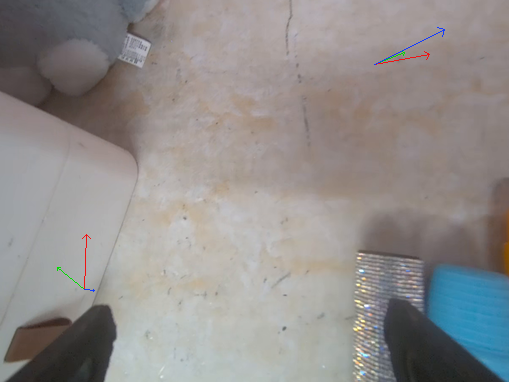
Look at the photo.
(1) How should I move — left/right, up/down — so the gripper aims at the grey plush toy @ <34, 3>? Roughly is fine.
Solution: 17 centimetres to the left and 9 centimetres up
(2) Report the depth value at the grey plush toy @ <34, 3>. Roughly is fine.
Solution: 22 centimetres
